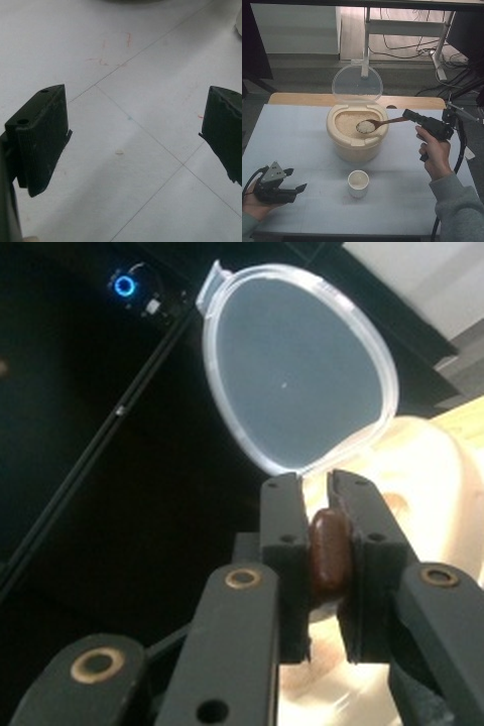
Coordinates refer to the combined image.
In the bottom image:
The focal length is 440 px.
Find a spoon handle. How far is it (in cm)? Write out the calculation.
Location: (329, 549)
Edges: (331, 509), (331, 600)
Size in the image = 600 - 509 = 91 px
Physical size ~ 1.9 cm
Depth = focal length * physical size / size in the image = 440 * 1.9 / 91 = 9.2 cm
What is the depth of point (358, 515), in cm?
8.9
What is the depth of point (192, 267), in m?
1.418
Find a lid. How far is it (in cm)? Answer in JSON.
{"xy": [299, 378], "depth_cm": 27.0}
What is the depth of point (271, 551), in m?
0.080
